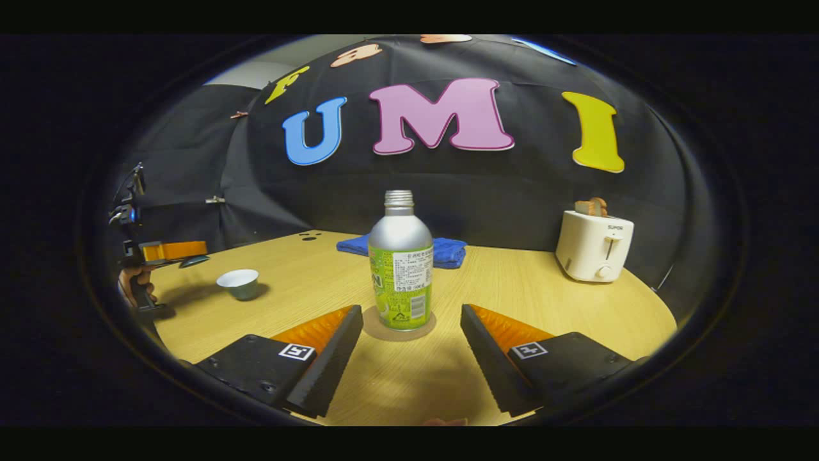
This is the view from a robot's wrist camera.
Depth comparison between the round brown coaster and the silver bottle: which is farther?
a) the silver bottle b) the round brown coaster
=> b)
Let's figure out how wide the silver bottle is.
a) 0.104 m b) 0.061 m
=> b)
